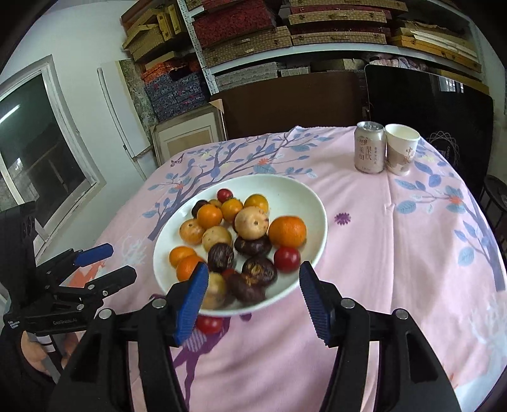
Question: If the robot pushed the paper cup sideways toward the small red tomato located at (287, 258), would it push to the left or right, as seen by the camera?
a: left b: right
Answer: a

Question: Dragging the mouse pointer from the paper cup to the small red tomato located at (287, 258) in this image, which way would it move, right or left?
a: left b: right
Answer: a

Question: In a y-up frame laid over the photo, is the y component of the offset vector from the paper cup toward the small red tomato located at (287, 258) negative or positive?
a: positive b: negative
Answer: b

Question: After applying np.flipud to the image, which would appear lower, the dark brown fruit located at (257, 266) or the paper cup?
a: the paper cup b: the dark brown fruit
Answer: a

